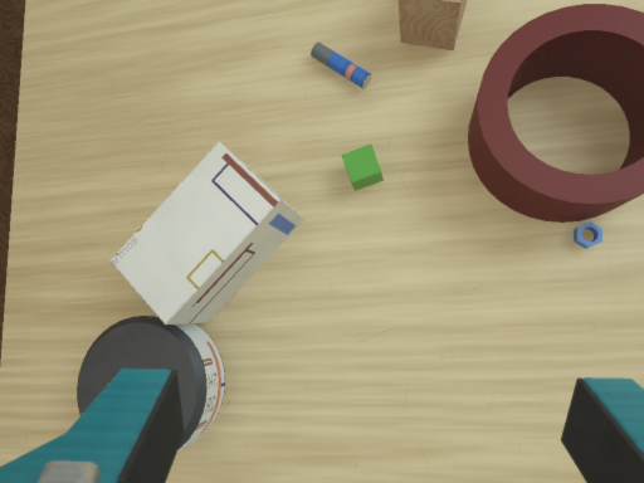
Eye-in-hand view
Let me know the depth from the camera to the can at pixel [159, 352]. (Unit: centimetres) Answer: 26.9
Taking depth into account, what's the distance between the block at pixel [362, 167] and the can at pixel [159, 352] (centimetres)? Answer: 16.3
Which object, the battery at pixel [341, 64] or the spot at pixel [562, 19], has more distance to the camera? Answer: battery at pixel [341, 64]
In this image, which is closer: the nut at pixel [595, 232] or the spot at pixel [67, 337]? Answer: nut at pixel [595, 232]
